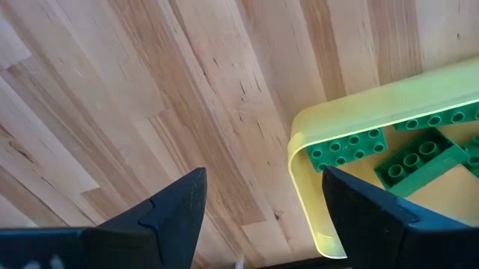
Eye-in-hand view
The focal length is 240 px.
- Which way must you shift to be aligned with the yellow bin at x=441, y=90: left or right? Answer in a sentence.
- To bring the tool in line with the yellow bin at x=441, y=90, nudge it right.
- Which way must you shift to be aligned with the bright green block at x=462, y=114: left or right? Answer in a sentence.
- To bring the tool in line with the bright green block at x=462, y=114, nudge it right.
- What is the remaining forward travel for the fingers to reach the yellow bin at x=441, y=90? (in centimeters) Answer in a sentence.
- The approach depth from the fingertips to the yellow bin at x=441, y=90 is about 6.4 cm.
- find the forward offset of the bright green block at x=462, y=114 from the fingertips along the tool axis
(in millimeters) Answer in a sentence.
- Ignoring sideways offset, the bright green block at x=462, y=114 is ahead of the fingertips along the gripper's pointing direction by 81 mm.
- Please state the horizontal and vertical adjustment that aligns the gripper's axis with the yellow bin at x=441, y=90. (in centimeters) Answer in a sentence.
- The sideways and vertical offset from the gripper's axis to the yellow bin at x=441, y=90 is 12.0 cm to the right and 2.8 cm up.
